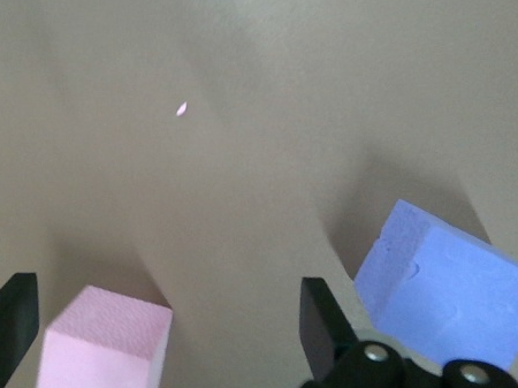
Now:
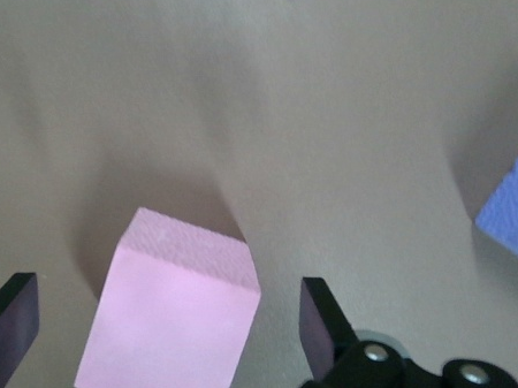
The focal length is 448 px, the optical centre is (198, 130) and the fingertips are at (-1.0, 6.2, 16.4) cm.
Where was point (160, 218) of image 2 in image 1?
[100, 293]
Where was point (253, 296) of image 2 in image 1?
[145, 362]
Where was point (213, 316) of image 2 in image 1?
[118, 378]
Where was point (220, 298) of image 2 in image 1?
[120, 365]
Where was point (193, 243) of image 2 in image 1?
[117, 316]
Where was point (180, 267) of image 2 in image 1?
[91, 344]
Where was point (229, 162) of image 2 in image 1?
[149, 241]
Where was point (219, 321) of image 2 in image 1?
[122, 382]
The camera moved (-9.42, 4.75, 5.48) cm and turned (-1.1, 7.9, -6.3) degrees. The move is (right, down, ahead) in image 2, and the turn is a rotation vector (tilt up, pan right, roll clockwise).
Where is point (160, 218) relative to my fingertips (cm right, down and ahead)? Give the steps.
Same point in image 1: (100, 293)
Lens distortion: small
With the camera's turn undone = (100, 293) rotated by (1.1, -7.9, 6.3) degrees = (16, 275)
Disparity in x = 16 − 160 = -144 px
Pixels from centre = 16 − 198 = -182 px
Depth = (focal length × move right − pixels from centre × move ahead) ÷ disparity = (448 × (-9.42) − (-182) × 5.48) ÷ (-144) = (-4220.16 − (-997.36)) ÷ (-144) = -3222.8 ÷ (-144) = 22.4 cm
Right of the camera = (x − centre x) × depth ÷ focal length = (160 − 198) × 22.4 ÷ 448 = -1.9 cm
Down from the camera = (y − centre y) × depth ÷ focal length = (218 − 130) × 22.4 ÷ 448 = 4.4 cm
From the fingertips = (right, down, depth) − fingertips = (-1.9, 4.4, 22.4) − (-1.0, 6.2, 16.4) = (-0.9, -1.8, 6.0) cm
Between the fingers? no
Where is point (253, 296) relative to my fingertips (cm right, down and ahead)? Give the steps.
Same point in image 1: (145, 362)
Lens distortion: small
With the camera's turn undone = (145, 362) rotated by (1.1, -7.9, 6.3) degrees = (56, 347)
Disparity in x = 56 − 253 = -197 px
Pixels from centre = 56 − 198 = -142 px
Depth = (focal length × move right − pixels from centre × move ahead) ÷ disparity = (448 × (-9.42) − (-142) × 5.48) ÷ (-197) = (-4220.16 − (-778.16)) ÷ (-197) = -3442 ÷ (-197) = 17.5 cm
Right of the camera = (x − centre x) × depth ÷ focal length = (253 − 198) × 17.5 ÷ 448 = 2.1 cm
Down from the camera = (y − centre y) × depth ÷ focal length = (296 − 130) × 17.5 ÷ 448 = 6.5 cm
From the fingertips = (right, down, depth) − fingertips = (2.1, 6.5, 17.5) − (-1.0, 6.2, 16.4) = (3.1, 0.3, 1.1) cm
Between the fingers? maybe
